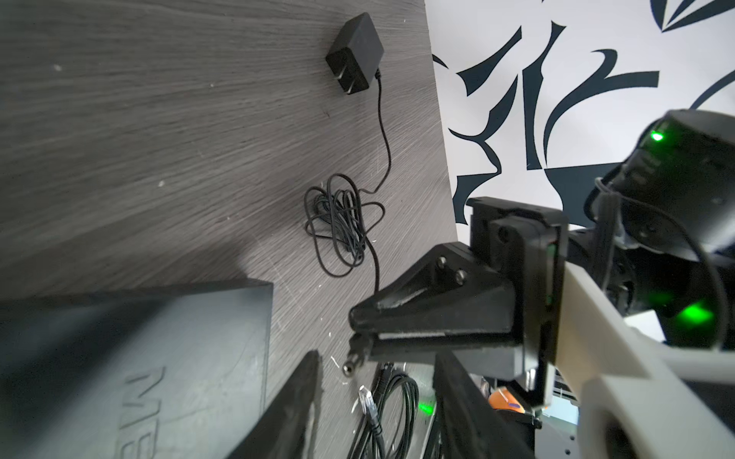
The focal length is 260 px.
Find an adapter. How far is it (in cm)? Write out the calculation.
Location: (356, 51)
Edge pixels: (342, 27), (370, 82)
Span in the image = sqrt((370 - 342)^2 + (82 - 27)^2) = 62 px
Real span: about 4.9 cm
Distance from the camera = focal length * real span / span in the image = 260 * 4.9 / 62 = 20.5 cm
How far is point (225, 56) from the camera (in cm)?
14.2
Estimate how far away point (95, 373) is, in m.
0.08
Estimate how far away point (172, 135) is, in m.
0.12
